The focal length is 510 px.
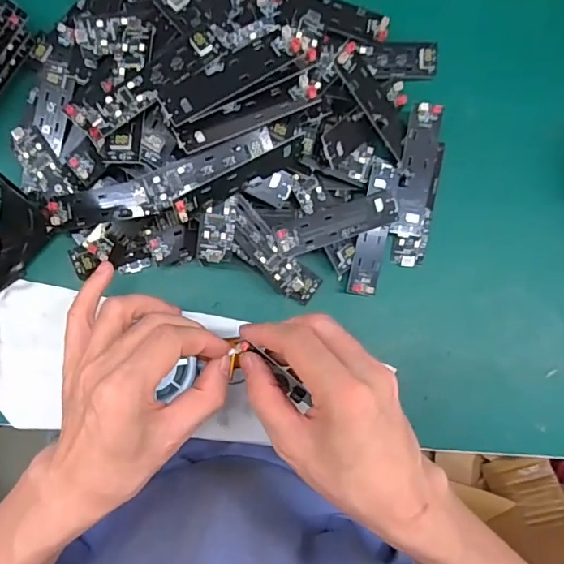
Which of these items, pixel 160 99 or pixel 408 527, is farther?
pixel 160 99

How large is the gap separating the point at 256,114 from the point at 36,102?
15.9 centimetres

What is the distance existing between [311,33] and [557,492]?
0.866m

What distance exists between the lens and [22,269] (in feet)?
1.166

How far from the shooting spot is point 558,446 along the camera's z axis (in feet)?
1.316

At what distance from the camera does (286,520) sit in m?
0.423

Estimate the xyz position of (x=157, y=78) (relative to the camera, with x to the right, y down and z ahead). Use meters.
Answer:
(-0.079, -0.120, 0.320)

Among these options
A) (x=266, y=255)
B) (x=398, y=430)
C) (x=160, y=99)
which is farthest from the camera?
(x=266, y=255)

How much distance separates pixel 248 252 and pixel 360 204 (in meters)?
0.086

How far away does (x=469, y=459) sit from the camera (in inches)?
34.55

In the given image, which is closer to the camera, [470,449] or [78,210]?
[78,210]

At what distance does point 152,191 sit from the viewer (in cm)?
31.8

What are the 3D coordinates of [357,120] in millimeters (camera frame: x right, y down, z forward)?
(47, -105, 373)

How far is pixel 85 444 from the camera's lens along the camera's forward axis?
264 millimetres

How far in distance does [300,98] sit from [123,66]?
0.369 ft

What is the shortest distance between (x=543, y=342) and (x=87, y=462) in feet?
1.142

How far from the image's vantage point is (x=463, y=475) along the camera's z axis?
34.47 inches

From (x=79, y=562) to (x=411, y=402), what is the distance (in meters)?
0.328

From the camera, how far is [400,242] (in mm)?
402

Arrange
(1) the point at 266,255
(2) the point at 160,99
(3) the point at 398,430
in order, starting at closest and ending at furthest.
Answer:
(3) the point at 398,430, (2) the point at 160,99, (1) the point at 266,255

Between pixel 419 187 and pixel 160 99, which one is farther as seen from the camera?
pixel 419 187

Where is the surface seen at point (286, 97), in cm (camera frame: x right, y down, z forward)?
(-0.1, -11.1, 33.7)

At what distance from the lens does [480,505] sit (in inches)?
33.69
